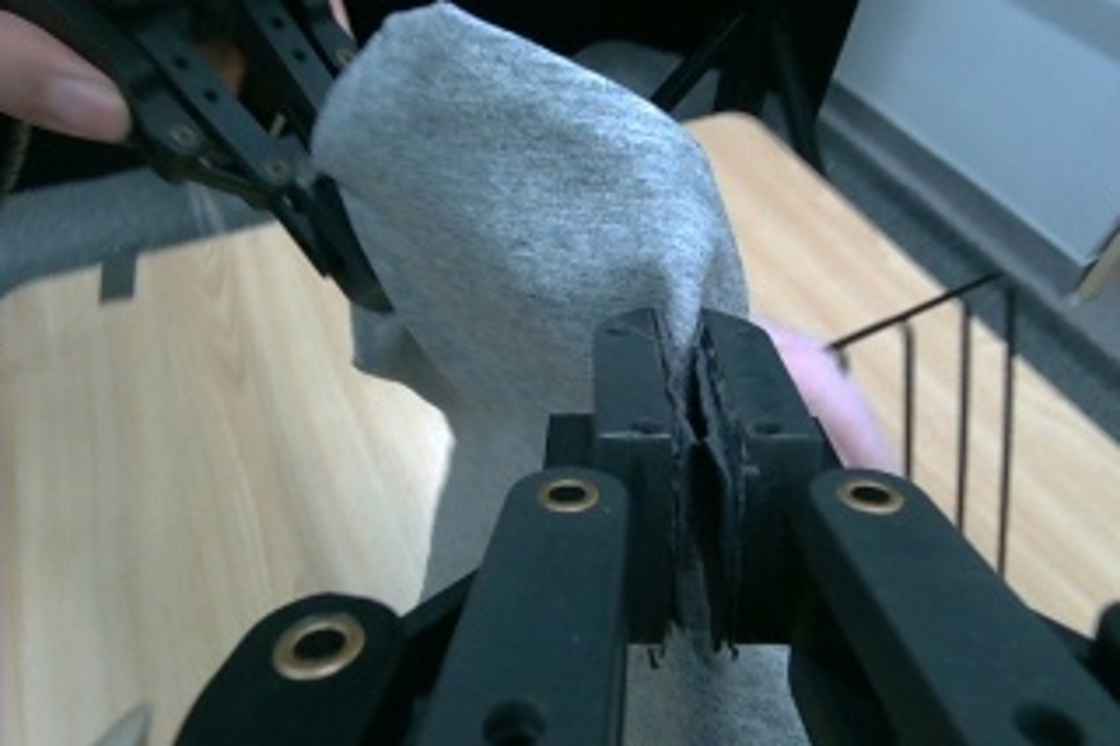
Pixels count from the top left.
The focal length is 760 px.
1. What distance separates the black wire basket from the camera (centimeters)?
around 50.6 centimetres
